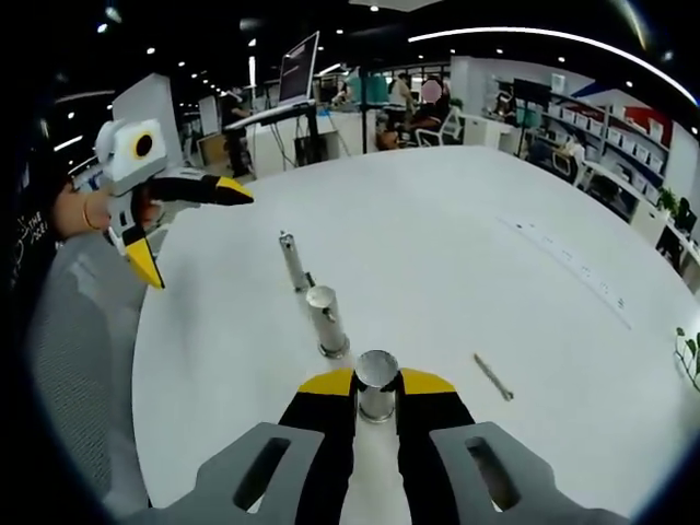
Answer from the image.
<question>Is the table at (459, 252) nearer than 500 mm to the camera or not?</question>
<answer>Yes.</answer>
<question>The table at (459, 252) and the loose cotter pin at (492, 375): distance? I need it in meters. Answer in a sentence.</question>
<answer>The actual distance between the table at (459, 252) and the loose cotter pin at (492, 375) is close to 0.164 m.</answer>
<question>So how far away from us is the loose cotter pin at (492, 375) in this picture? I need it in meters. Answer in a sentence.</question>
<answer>Along the camera's viewing axis, the loose cotter pin at (492, 375) is 0.154 m out.</answer>
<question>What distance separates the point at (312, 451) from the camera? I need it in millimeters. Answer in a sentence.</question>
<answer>From the viewpoint of this photo, the point at (312, 451) is 48 mm away.</answer>
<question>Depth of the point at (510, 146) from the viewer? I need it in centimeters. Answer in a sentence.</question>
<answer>Looking through the camera, the point at (510, 146) is about 279.5 cm away.</answer>
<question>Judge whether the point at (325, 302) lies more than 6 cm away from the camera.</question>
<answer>Yes.</answer>
